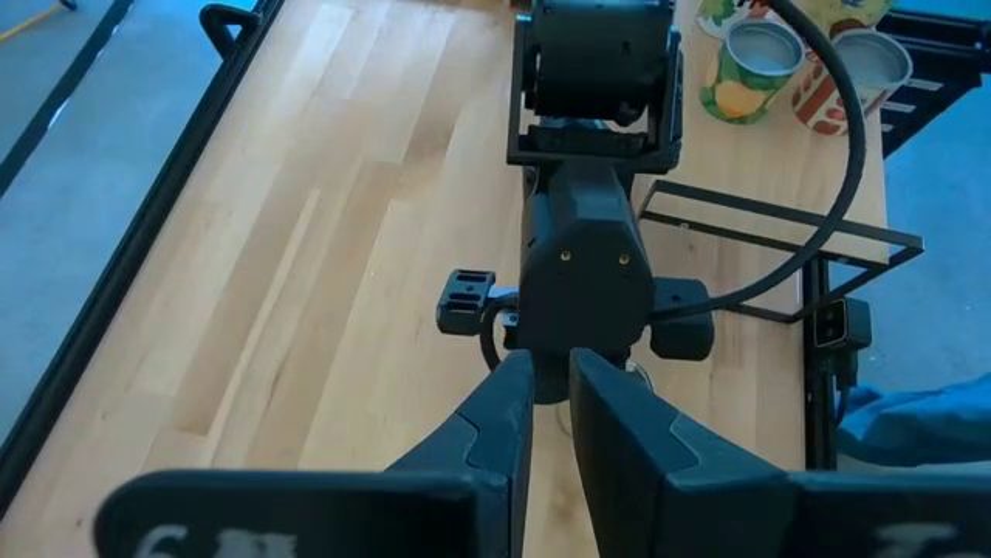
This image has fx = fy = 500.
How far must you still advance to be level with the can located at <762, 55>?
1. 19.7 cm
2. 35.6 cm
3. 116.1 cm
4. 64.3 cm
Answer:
2
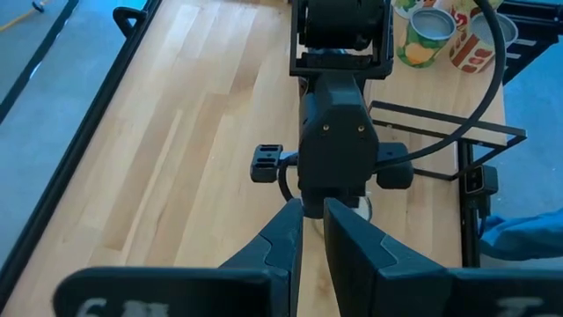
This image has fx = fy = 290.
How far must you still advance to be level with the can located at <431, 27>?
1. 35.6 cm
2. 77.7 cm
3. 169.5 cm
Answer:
1
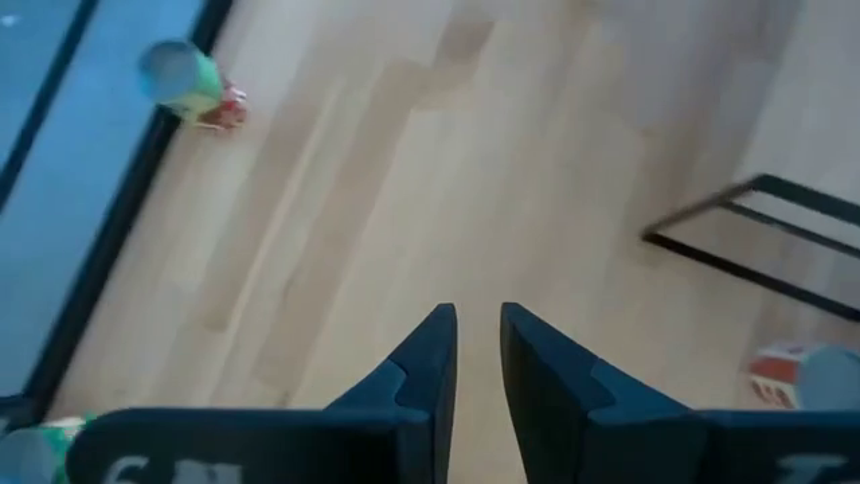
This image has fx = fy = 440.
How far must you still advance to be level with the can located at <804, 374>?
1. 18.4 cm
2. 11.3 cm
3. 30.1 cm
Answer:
1
